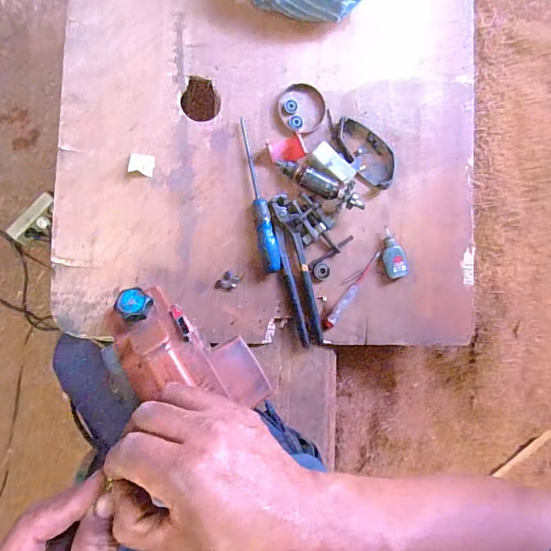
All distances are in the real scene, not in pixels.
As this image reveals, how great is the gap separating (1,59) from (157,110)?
103.9 cm

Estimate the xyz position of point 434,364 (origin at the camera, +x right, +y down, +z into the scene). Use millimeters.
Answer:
(291, 163, 741)

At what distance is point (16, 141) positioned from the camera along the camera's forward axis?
1.214m

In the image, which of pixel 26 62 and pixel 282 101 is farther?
pixel 26 62

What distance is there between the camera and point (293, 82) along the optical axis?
62.3 cm

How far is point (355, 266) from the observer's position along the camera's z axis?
62.2 cm

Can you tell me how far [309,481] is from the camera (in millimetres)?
255

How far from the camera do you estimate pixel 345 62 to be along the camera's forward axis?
0.647 metres

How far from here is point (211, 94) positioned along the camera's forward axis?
0.592 meters

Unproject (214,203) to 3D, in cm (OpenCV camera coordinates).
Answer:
(-8.9, -10.5, 58.9)

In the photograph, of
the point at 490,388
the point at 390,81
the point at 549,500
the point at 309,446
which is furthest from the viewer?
the point at 490,388

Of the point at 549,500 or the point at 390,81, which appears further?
the point at 390,81

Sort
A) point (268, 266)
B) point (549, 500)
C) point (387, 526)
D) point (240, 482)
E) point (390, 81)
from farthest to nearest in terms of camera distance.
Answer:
point (390, 81) > point (268, 266) > point (549, 500) > point (387, 526) > point (240, 482)

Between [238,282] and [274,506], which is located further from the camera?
[238,282]

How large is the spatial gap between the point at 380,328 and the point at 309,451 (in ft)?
0.740

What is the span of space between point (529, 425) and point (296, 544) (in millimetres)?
737

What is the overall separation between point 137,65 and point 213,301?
35.4cm

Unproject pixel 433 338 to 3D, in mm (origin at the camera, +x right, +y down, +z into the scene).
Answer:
(257, 102, 656)

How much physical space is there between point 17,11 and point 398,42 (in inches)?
46.72

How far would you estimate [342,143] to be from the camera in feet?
2.011

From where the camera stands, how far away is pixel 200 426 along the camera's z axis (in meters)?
0.231

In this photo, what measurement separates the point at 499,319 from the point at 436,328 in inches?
6.33

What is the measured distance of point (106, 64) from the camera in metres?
0.567
